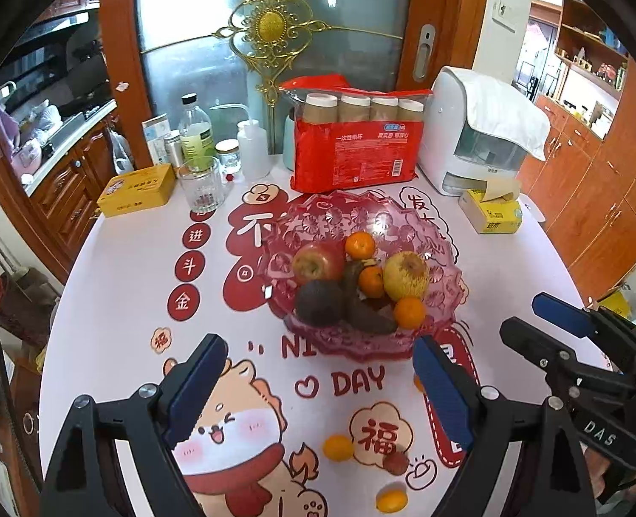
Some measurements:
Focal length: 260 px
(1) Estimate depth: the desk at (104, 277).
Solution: The camera is 36.0 centimeters from the desk at (104, 277).
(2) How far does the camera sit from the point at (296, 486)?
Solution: Roughly 21.1 centimeters from the viewpoint.
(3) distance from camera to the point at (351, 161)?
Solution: It's roughly 46.9 centimeters from the lens.
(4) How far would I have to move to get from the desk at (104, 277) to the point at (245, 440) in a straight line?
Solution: roughly 37.4 centimeters
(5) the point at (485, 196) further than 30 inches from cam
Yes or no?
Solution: no
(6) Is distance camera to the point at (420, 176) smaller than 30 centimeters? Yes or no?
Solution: no
